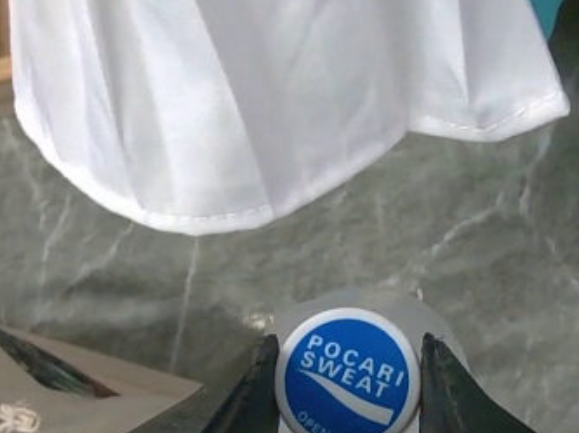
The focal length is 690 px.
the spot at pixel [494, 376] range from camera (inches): 16
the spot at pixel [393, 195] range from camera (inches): 18
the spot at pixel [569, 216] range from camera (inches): 17
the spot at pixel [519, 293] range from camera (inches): 17
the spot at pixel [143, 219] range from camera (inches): 6
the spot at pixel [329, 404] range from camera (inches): 5
